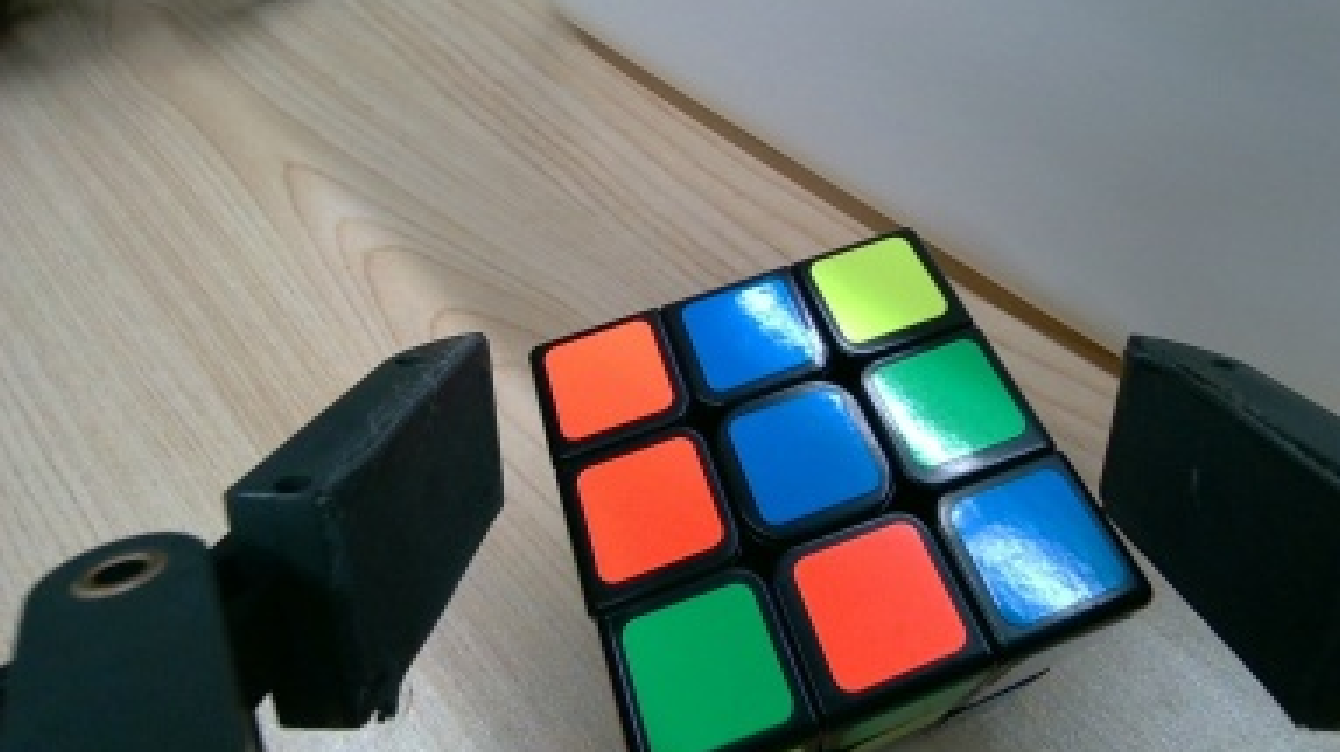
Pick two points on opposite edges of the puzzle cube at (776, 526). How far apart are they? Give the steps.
True span ≈ 5.5 cm
Opposite edges: (581, 589), (1048, 440)
Span in the image = sqrt((1048 - 581)^2 + (589 - 440)^2) = 490 px
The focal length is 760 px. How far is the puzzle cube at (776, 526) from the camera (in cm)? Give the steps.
Depth = focal length * true span / span in the image = 760 * 5.5 / 490 = 8.5 cm
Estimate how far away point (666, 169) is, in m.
0.197
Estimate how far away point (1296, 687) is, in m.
0.067
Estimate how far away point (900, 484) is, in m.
0.087
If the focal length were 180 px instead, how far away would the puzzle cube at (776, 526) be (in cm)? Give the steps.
Depth = focal length * true span / span in the image = 180 * 5.5 / 490 = 2.0 cm
